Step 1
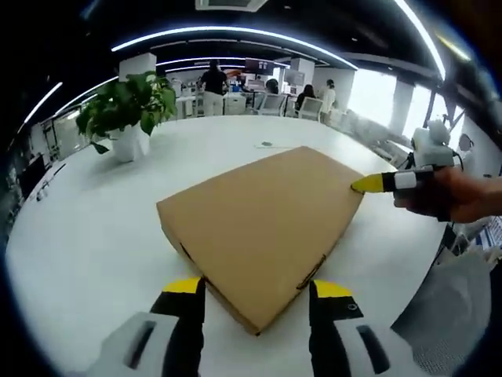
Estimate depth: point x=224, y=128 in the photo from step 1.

69.0 cm

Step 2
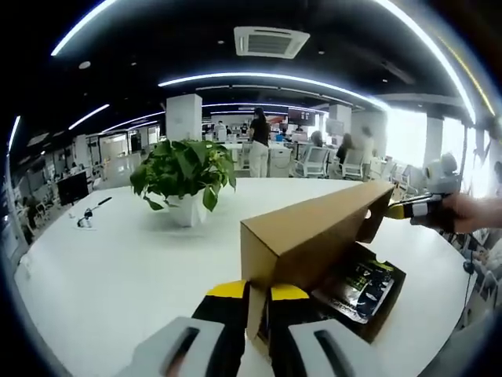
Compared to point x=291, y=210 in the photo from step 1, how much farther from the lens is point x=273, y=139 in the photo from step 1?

45.6 cm

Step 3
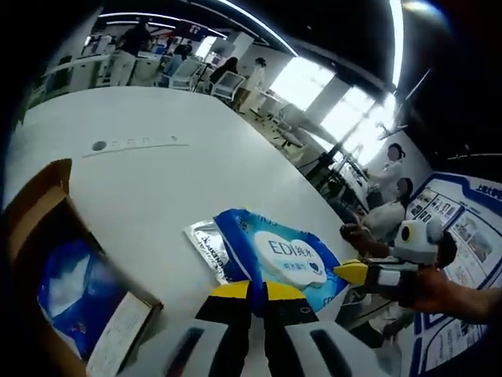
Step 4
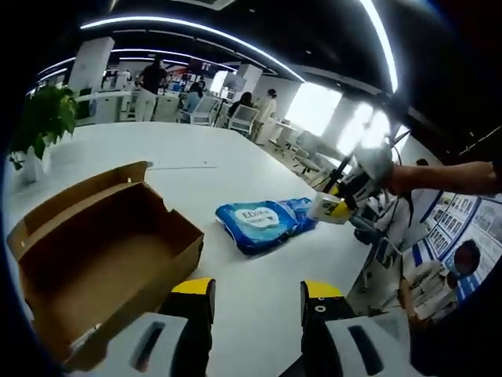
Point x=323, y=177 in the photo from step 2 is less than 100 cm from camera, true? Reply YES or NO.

NO

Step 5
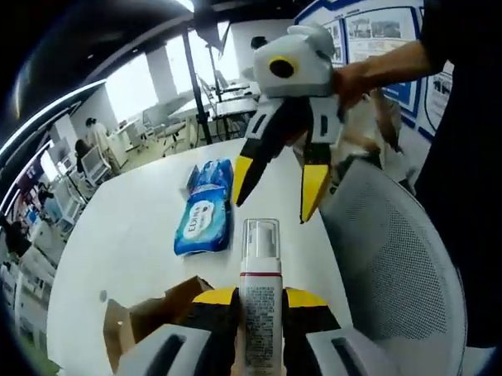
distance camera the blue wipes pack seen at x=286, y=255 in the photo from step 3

14.4 cm

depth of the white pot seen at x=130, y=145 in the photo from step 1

37.7 cm

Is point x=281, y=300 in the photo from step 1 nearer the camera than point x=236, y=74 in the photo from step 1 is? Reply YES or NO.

YES

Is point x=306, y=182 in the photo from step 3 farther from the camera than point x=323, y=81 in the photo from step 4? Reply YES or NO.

NO

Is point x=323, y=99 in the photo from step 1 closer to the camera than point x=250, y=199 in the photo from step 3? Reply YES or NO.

NO

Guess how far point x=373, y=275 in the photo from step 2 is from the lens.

24.6 cm

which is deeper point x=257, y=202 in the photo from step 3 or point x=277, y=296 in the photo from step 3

point x=257, y=202 in the photo from step 3

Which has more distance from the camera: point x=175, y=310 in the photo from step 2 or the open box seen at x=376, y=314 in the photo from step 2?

point x=175, y=310 in the photo from step 2

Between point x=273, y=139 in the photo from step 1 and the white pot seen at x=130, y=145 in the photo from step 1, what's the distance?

52.2 cm

